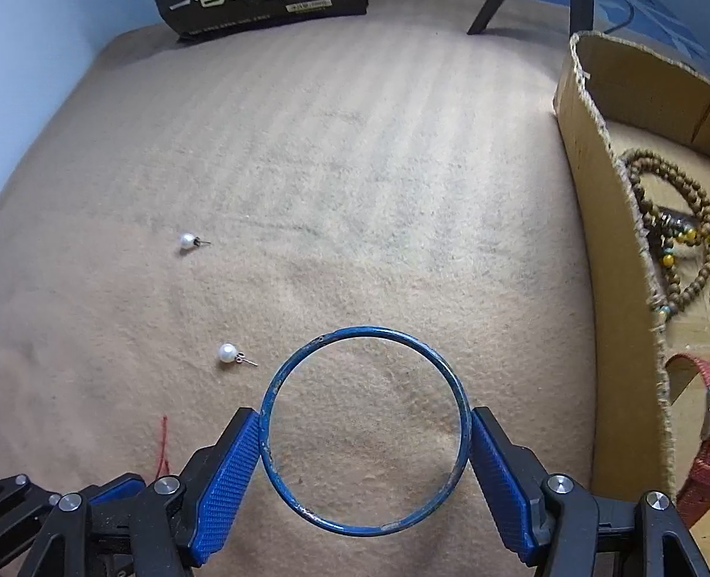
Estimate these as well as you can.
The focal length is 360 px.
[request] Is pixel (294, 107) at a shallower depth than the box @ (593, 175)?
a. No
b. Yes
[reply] a
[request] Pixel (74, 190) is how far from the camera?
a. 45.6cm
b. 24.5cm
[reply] b
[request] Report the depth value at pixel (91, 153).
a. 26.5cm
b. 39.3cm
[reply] a
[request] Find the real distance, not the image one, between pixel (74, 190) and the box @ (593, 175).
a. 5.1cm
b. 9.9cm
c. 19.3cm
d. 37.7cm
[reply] d
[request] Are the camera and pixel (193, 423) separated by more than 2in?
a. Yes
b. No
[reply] a
